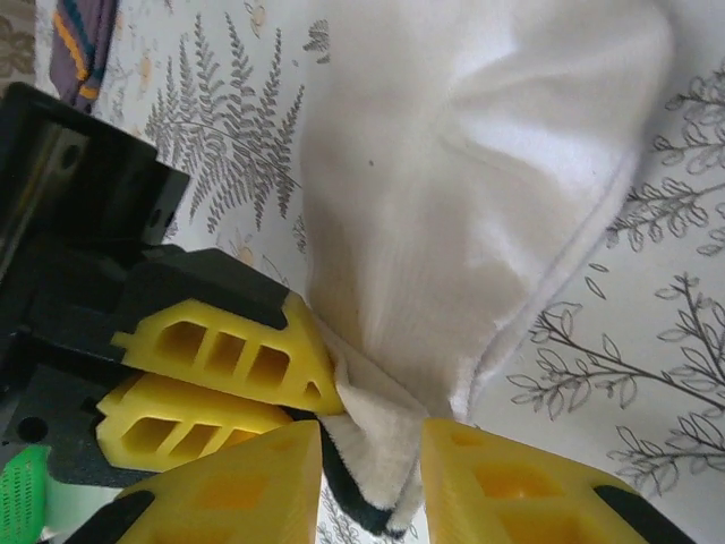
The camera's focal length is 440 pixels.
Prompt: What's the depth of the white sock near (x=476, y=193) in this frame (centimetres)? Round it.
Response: 11 cm.

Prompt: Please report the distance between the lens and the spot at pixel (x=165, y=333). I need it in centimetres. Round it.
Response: 10 cm.

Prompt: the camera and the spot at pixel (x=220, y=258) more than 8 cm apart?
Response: Yes.

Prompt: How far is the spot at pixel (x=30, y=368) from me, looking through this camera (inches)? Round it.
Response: 4 in.

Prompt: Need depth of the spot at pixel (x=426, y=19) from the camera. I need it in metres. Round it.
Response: 0.12 m.

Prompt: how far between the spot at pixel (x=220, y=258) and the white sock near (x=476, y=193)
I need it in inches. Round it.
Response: 3 in.

